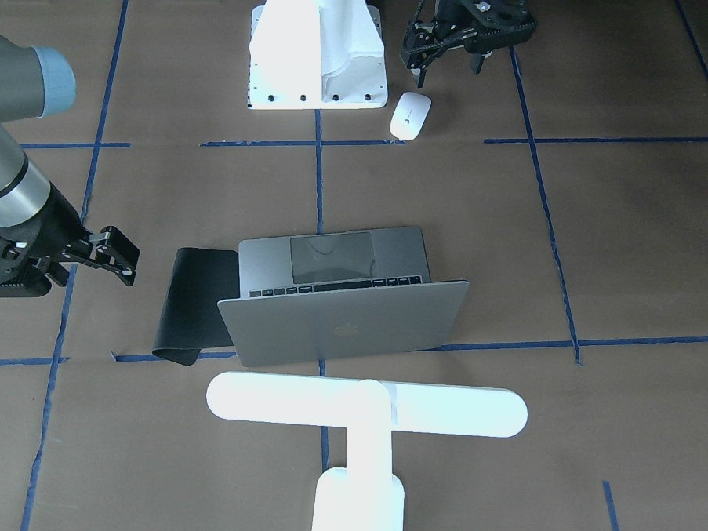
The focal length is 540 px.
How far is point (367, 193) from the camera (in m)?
0.96
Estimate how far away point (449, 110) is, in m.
1.04
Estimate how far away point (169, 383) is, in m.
0.81
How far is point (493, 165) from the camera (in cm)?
99.9
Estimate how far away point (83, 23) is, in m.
1.09
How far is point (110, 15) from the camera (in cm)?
110.5
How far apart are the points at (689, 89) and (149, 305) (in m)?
1.11
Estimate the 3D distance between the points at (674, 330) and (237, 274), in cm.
71.6
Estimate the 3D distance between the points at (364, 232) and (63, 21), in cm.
77.0
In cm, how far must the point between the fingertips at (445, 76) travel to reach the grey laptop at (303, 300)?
40.2
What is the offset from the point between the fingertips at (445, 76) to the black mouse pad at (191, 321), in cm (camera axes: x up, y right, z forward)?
-36.1, -38.6, 4.6
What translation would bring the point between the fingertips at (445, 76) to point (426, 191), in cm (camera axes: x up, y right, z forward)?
-13.8, -0.7, 17.5
